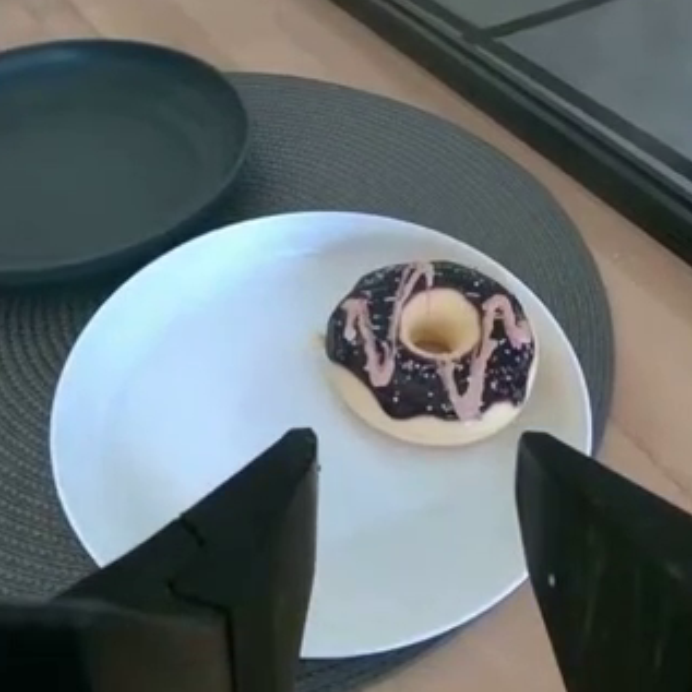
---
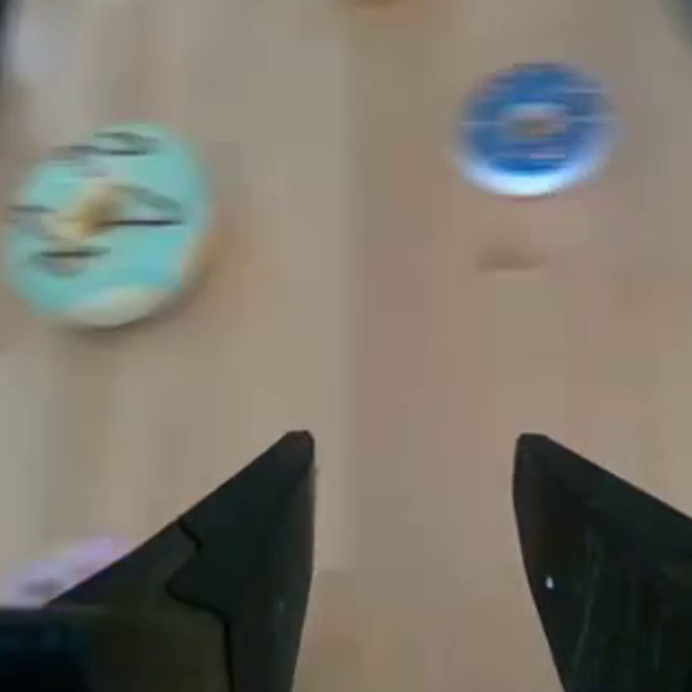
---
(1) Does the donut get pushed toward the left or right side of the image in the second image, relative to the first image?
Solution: left
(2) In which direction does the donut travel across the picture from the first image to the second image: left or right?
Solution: left
